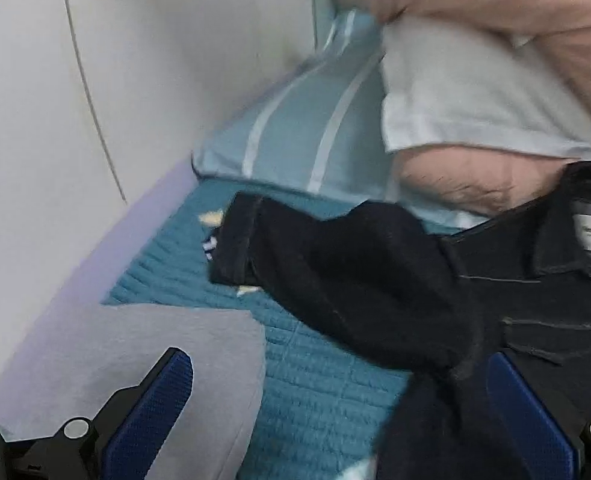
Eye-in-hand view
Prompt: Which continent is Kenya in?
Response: Kenya is in Africa.

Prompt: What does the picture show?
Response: A dark jacket with a sleeve stretched out lies on a teal bedspread, with pillows behind it, a pale grey cloth in front, and blue-padded gripper fingers at the bottom.

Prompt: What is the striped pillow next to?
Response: The striped blue pillow is next to the pale wall or panel at the edge of the bed.

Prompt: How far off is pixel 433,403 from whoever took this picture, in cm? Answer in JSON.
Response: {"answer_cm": 26.5}

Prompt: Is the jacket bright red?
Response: No, the jacket is black or very dark.

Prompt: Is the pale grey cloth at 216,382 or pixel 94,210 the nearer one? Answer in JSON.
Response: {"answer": "pale grey cloth at 216,382"}

